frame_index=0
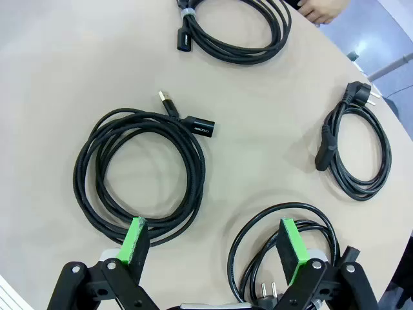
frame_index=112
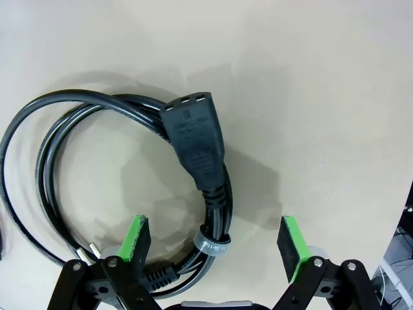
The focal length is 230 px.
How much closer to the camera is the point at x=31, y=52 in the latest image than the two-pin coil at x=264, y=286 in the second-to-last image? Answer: 14.0 cm
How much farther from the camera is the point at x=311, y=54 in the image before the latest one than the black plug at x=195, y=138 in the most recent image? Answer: 20.6 cm
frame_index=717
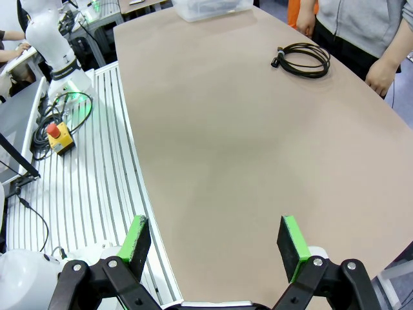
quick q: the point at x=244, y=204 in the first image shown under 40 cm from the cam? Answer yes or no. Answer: yes
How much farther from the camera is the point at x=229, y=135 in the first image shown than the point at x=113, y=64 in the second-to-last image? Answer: 15.0 cm
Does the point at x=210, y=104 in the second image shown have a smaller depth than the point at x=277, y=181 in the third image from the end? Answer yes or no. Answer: yes
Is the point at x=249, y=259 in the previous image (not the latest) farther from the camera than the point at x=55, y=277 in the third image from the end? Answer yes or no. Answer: no
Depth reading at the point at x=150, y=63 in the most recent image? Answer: 63.8 cm
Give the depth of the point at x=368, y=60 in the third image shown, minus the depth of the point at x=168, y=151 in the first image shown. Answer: 33.7 cm
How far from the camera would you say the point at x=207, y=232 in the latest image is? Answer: 35.0 cm
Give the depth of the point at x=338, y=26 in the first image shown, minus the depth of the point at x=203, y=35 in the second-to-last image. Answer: 138.8 cm
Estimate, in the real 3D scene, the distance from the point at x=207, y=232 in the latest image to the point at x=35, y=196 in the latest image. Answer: 60.8 cm
